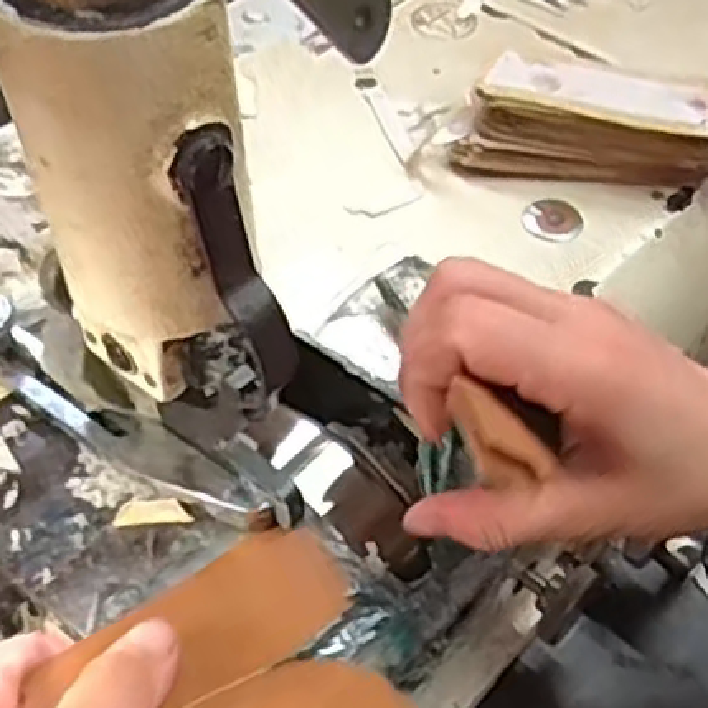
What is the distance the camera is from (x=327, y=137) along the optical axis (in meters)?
0.445

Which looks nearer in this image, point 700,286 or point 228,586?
point 228,586

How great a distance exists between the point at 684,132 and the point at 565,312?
14.6 cm

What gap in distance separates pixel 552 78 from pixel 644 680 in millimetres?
259

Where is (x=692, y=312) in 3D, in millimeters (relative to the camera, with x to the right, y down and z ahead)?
(144, -18, 428)

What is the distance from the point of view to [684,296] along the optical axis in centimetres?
42.2

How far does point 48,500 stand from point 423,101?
238 millimetres

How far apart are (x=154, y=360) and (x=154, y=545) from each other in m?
0.071

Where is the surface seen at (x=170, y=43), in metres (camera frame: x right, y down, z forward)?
(-0.036, -0.061, 0.213)

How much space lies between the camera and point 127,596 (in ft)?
0.992

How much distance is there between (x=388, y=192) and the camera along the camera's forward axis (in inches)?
16.62

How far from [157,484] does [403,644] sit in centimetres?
9.5

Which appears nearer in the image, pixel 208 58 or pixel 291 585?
pixel 208 58

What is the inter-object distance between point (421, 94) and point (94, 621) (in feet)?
0.895

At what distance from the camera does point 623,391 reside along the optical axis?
0.930 feet

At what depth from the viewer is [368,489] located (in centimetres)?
33.6

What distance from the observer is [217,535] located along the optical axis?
0.317 meters

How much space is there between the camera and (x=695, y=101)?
0.412 m

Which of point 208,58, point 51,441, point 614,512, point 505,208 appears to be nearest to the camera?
point 208,58

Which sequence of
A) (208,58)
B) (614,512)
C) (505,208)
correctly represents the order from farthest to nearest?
1. (505,208)
2. (614,512)
3. (208,58)

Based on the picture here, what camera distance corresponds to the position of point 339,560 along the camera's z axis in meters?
0.319

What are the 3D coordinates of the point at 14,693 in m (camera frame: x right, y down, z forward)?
(-0.085, 0.086, 0.257)
